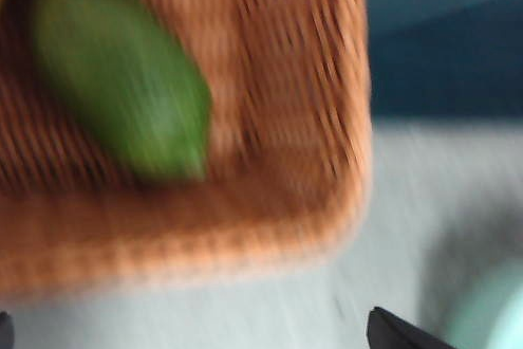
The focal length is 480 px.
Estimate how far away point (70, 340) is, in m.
0.240
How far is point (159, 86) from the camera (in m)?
0.180
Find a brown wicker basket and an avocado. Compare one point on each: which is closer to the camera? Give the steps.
Brown wicker basket: pixel (269, 208), depth ≈ 20.9 cm
Avocado: pixel (124, 74), depth ≈ 17.5 cm
Compare the depths: 17.5 < 20.9
Closer: avocado
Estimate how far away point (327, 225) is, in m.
0.198
